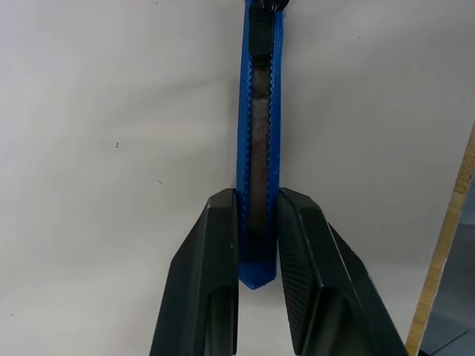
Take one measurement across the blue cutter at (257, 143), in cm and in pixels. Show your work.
Real size ≈ 1.4 cm
Endpoints: (237, 143), (279, 145)
Size in the image = √((279 - 237)² + (145 - 143)²) = 42 px
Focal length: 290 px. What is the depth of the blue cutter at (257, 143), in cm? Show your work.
Depth = focal length × real size / size in the image = 290 × 1.4 / 42 = 9.7 cm
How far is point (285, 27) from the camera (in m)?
0.104
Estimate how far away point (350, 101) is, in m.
0.099
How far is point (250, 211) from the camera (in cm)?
9.3
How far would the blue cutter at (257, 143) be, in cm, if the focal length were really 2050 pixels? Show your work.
Depth = focal length × real size / size in the image = 2050 × 1.4 / 42 = 68.3 cm
